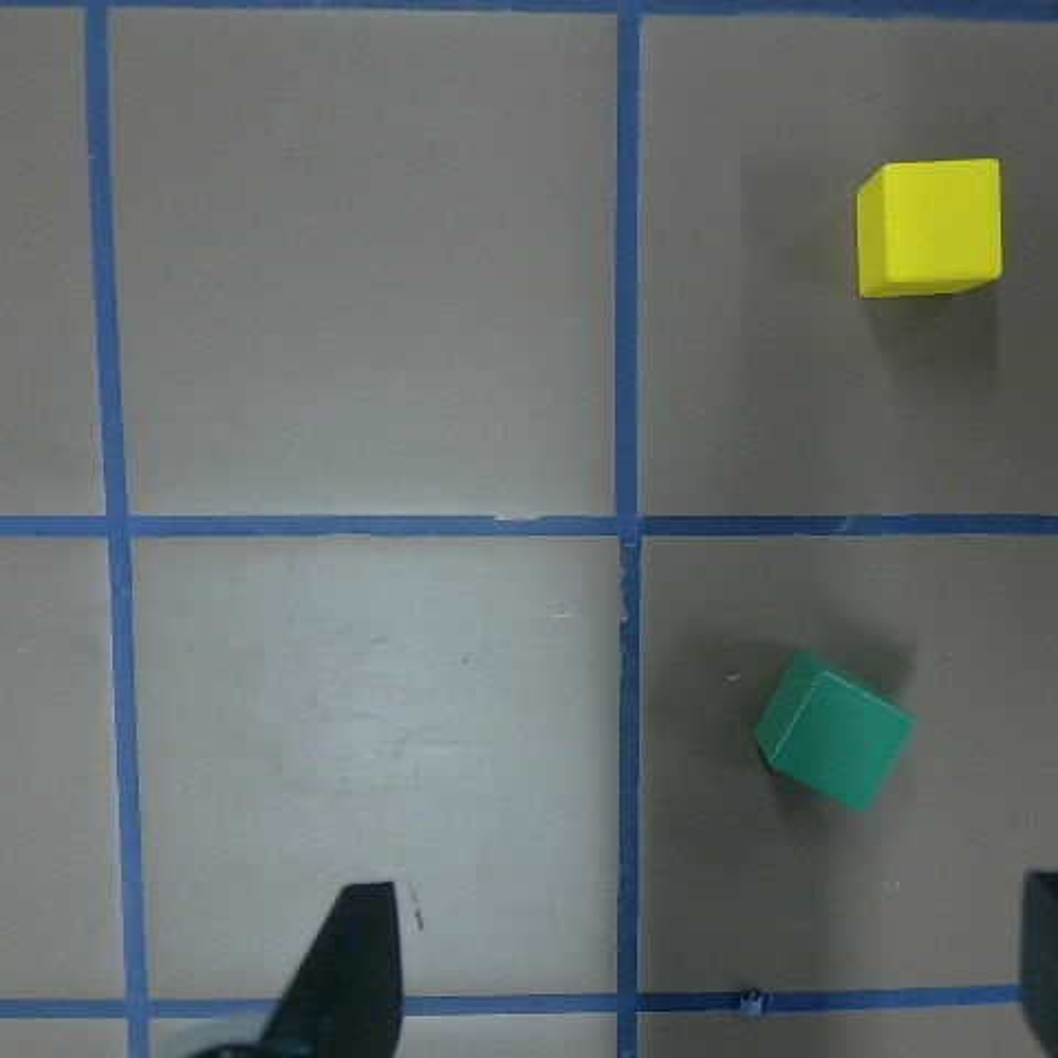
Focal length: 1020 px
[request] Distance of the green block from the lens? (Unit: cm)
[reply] 44.8 cm, roughly.
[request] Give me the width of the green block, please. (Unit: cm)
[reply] 6.0 cm wide.
